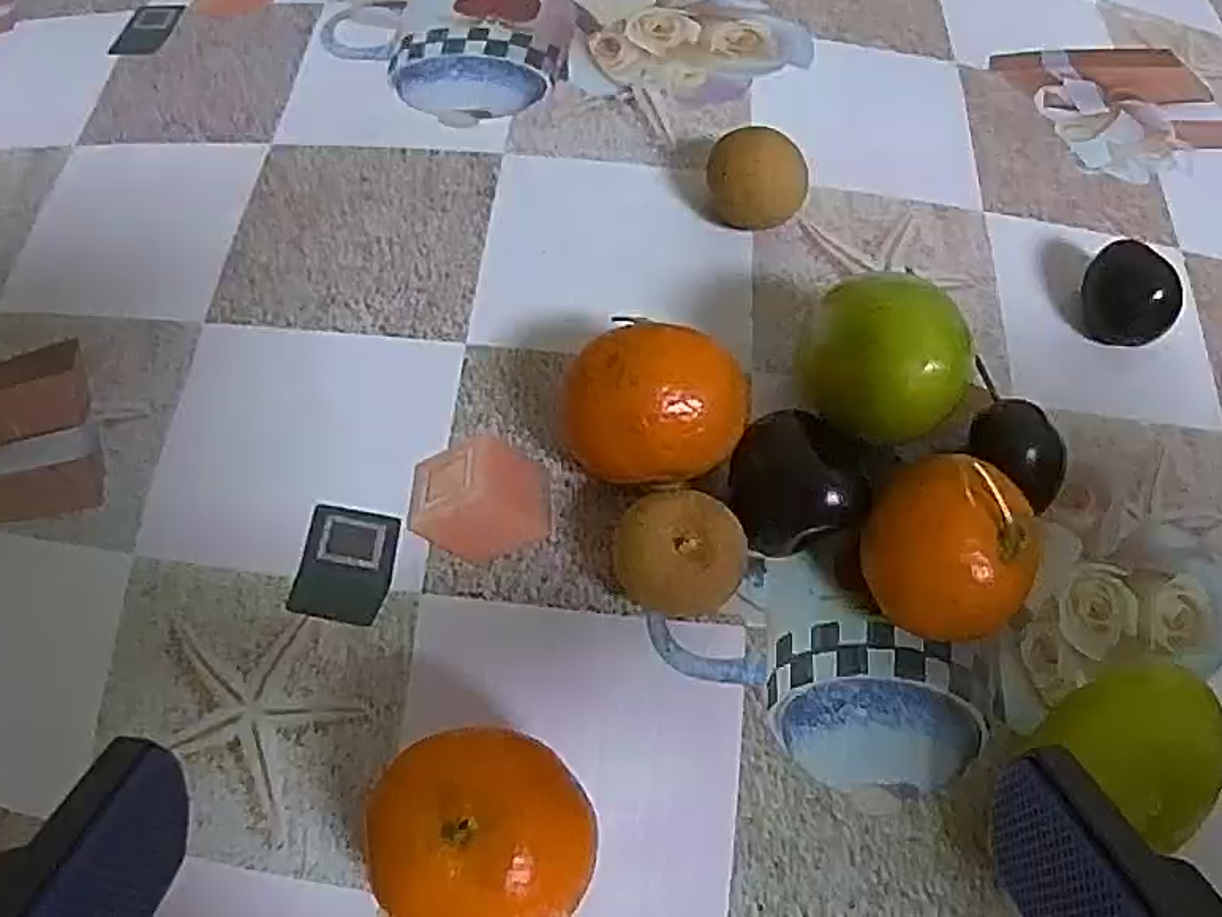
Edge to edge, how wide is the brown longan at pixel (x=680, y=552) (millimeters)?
26 mm

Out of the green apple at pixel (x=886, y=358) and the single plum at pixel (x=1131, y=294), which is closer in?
The green apple is closest.

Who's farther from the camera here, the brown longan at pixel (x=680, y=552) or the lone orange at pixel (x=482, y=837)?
The brown longan is farther.

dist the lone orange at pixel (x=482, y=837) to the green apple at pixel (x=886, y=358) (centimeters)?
Just about 11 cm.

